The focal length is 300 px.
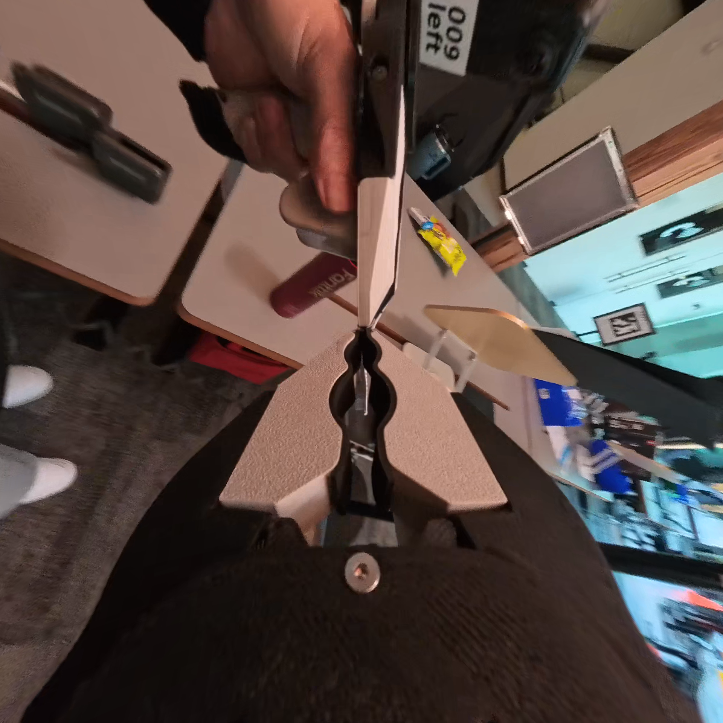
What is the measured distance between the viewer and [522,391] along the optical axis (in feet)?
4.009

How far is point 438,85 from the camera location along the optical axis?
1045 millimetres

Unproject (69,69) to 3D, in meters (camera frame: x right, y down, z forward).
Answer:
(-0.405, -0.405, 0.420)

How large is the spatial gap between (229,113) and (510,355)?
67.9cm

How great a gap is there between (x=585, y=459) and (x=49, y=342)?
2240 millimetres

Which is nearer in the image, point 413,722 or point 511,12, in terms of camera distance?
point 413,722

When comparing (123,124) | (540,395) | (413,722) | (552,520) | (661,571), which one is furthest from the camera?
(540,395)

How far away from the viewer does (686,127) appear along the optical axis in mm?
1123

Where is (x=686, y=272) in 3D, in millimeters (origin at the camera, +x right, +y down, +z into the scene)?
(4227, -1163, 3943)

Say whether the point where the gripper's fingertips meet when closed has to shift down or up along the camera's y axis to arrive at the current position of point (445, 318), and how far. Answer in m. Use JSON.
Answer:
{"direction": "up", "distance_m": 0.080}

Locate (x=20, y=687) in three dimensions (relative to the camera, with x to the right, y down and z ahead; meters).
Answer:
(-0.779, 0.744, 0.693)

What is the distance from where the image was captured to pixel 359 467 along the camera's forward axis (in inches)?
59.03

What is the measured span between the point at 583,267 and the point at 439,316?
4.636 meters

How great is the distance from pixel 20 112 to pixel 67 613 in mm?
1070

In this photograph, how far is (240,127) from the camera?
6.33 inches

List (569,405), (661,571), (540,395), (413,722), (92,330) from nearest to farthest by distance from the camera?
(413,722) → (661,571) → (92,330) → (569,405) → (540,395)

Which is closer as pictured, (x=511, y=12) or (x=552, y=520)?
(x=552, y=520)

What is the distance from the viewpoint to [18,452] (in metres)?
0.599

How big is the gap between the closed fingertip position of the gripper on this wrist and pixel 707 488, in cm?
775.6

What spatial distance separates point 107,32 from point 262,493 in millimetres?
764

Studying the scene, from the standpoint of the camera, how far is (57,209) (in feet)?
1.245

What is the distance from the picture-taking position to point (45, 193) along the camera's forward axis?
0.375 meters

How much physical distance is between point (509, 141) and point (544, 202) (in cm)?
35.9

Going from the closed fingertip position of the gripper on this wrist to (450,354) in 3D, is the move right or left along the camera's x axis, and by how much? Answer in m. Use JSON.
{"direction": "right", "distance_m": 0.265}

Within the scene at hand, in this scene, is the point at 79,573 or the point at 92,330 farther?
the point at 92,330

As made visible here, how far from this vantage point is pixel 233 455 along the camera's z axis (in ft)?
0.243

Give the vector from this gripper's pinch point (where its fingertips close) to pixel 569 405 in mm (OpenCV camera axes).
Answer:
(836, 192, 1067)
